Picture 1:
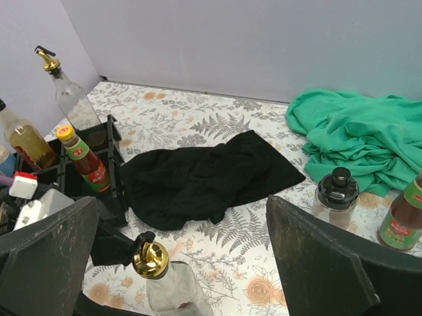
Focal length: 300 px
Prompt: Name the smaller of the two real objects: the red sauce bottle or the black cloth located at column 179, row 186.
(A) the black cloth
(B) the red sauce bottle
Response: (B) the red sauce bottle

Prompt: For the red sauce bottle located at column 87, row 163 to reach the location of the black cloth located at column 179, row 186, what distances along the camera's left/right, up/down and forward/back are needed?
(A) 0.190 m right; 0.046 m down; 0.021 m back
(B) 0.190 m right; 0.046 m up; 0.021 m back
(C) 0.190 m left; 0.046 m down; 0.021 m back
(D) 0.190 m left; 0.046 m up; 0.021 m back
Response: (A) 0.190 m right; 0.046 m down; 0.021 m back

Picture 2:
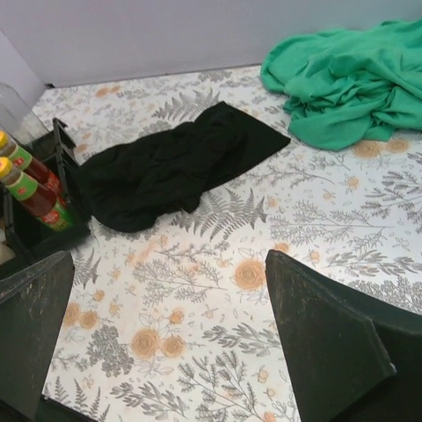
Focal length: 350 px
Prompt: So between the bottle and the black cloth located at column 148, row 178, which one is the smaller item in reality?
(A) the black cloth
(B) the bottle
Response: (B) the bottle

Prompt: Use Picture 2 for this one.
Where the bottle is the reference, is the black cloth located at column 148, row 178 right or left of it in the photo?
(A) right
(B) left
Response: (A) right

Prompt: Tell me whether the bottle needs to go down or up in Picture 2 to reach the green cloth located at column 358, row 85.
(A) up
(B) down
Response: (A) up

